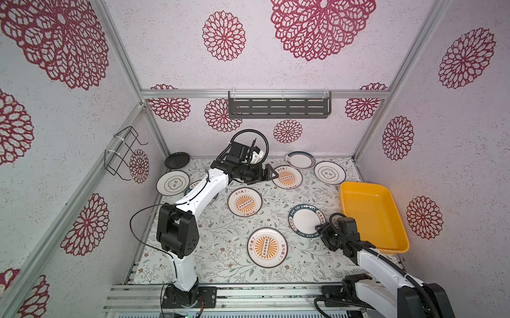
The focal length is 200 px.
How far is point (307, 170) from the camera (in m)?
1.18
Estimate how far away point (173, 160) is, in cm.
128.6
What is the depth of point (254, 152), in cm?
78.9
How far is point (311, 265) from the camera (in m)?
0.84
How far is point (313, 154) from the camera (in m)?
1.28
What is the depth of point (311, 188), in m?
1.10
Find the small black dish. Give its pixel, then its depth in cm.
(177, 160), 121.6 cm
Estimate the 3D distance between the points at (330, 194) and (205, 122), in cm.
79.0
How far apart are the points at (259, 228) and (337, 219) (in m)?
0.36
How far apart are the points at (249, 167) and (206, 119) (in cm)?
50.2
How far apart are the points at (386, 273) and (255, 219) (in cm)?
57.5
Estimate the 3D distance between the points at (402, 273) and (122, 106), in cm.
113.3
